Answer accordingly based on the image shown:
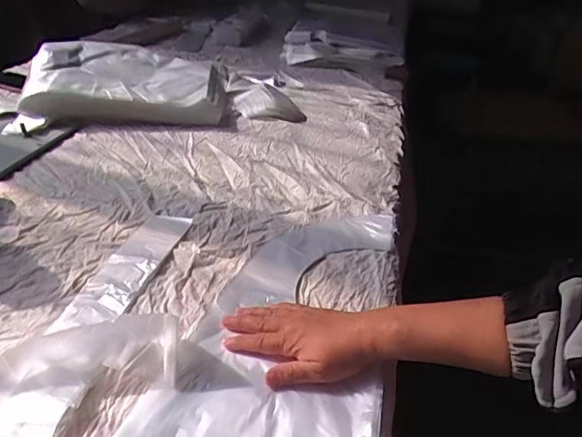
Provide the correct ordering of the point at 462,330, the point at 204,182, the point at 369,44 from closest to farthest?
the point at 462,330, the point at 204,182, the point at 369,44

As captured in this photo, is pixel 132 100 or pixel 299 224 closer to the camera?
pixel 299 224

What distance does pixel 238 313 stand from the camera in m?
0.50

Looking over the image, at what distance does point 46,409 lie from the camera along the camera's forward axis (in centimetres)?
39.2

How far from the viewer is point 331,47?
126.1 centimetres

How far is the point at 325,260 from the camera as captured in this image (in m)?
0.58

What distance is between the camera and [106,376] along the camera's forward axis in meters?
0.44

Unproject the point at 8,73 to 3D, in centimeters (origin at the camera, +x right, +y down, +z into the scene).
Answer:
(-67.3, -34.4, 110.9)

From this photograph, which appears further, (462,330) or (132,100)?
(132,100)

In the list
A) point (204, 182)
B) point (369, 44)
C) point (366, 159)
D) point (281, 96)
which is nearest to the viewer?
point (204, 182)

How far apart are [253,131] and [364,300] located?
467mm

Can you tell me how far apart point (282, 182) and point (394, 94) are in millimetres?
529

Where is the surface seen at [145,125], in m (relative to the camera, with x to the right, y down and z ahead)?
(-0.278, -0.178, 0.891)

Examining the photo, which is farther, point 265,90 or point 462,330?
point 265,90

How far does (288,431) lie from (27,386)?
0.758ft

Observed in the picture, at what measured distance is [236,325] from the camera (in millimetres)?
483

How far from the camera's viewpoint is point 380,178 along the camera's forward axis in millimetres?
772

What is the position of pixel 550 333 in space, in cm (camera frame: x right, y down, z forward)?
(19.8, 8.8, 35.6)

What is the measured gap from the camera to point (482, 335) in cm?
39.6

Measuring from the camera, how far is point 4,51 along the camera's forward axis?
1634 millimetres

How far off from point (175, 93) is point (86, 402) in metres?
0.65

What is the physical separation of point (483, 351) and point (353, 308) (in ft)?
0.53

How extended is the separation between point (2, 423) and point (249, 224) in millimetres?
357
